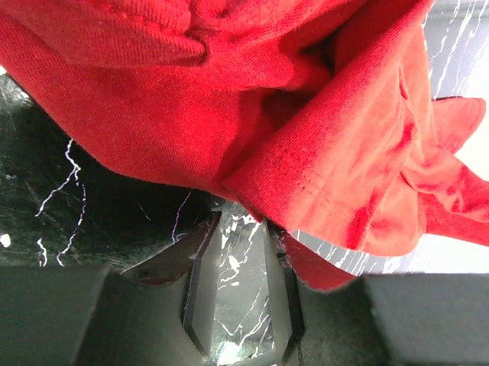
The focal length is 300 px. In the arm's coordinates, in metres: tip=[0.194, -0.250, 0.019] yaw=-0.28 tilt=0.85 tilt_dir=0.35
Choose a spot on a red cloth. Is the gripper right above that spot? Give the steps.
Red cloth: at (289, 108)
Where the gripper would land: (226, 215)
Offset right in the picture ≈ 0.022 m
Offset up in the picture ≈ 0.055 m
Picture right, in the arm's axes = (cos(yaw), sin(yaw)) = (cos(-0.28), sin(-0.28)) = (0.961, -0.276)
Picture up, in the arm's axes = (-sin(yaw), cos(yaw)) = (0.276, 0.961)
Move = offset right · picture right + offset up · picture up = 0.022 · (0.961, -0.276) + 0.055 · (0.276, 0.961) = (0.036, 0.047) m
Target = tip + move = (0.194, -0.250) + (0.036, 0.047) = (0.230, -0.203) m
Length of the move = √(0.036² + 0.047²) = 0.059 m
Lined up (within 0.02 m)? 0.059 ≥ 0.02, so no
